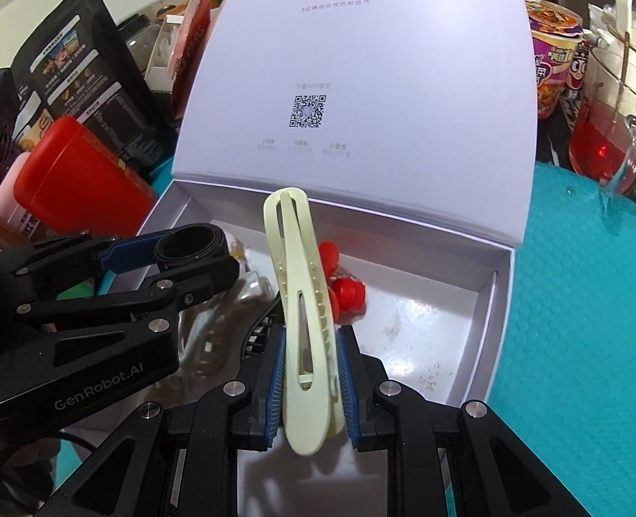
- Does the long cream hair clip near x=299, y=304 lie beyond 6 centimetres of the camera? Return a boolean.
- true
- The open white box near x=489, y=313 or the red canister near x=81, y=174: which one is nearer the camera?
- Pretty sure it's the open white box.
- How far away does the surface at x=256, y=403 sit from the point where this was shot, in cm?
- It's roughly 7.1 centimetres from the lens.
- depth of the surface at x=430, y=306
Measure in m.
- Its depth is about 0.151 metres.
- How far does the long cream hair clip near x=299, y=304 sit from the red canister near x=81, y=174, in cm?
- They're about 22.8 centimetres apart.
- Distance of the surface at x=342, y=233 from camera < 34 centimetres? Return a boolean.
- true
